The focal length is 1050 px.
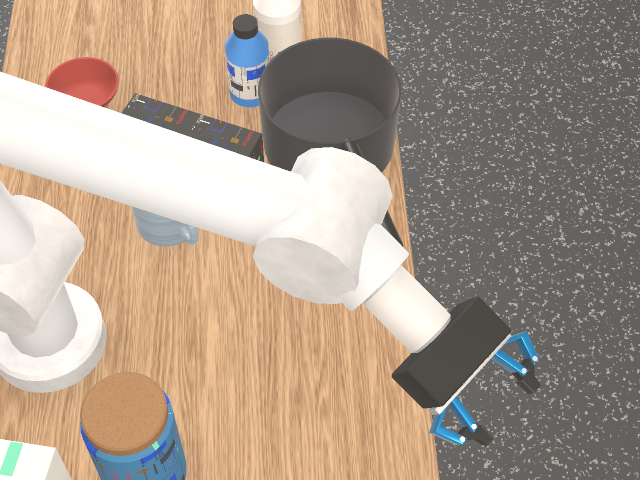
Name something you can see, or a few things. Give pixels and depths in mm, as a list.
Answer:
- jar [131, 430]: 929 mm
- bowl [85, 80]: 1366 mm

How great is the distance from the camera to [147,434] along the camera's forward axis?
0.93 meters

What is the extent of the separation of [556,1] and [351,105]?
165.8cm

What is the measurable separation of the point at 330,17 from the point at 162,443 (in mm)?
716

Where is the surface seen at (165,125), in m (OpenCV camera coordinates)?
(-0.178, -0.132, 1.205)

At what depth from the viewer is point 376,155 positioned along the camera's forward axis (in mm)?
1242

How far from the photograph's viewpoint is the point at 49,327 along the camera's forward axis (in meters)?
1.06

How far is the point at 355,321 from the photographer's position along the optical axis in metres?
1.17

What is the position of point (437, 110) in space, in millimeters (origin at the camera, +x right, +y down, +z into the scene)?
(291, -321, 2594)

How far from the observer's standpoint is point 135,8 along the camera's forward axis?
4.759ft

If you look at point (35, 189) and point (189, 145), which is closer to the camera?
point (189, 145)

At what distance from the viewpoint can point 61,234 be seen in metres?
1.01

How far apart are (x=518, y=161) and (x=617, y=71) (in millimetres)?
410

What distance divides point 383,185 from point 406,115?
1695mm

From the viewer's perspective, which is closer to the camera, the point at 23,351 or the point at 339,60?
the point at 23,351

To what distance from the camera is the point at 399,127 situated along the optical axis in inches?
100.86

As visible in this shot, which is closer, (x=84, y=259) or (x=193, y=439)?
(x=193, y=439)

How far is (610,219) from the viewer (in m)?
2.40
